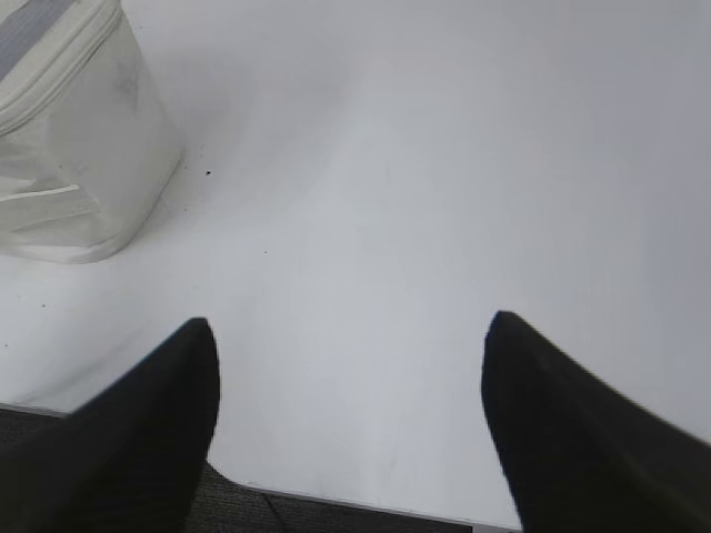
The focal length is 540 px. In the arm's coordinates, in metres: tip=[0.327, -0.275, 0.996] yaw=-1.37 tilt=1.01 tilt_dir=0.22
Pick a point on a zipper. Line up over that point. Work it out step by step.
Zipper: at (112, 22)
Going straight down, the gripper lands at: (363, 513)
Error right in the picture ≈ -0.137 m
Error up in the picture ≈ 0.242 m
Picture right, in the arm's axes = (cos(yaw), sin(yaw)) = (cos(-1.37), sin(-1.37)) = (0.199, -0.980)
Picture up, in the arm's axes = (-sin(yaw), cos(yaw)) = (0.980, 0.199)
Move = error right × picture right + error up × picture up = -0.137 × (0.199, -0.980) + 0.242 × (0.980, 0.199) = (0.210, 0.182) m
Target = tip + move = (0.327, -0.275) + (0.210, 0.182) = (0.537, -0.093) m
Length of the move = √(0.210² + 0.182²) = 0.278 m
Lined up before moving (within 0.02 m)? 0.278 ≥ 0.02, so no
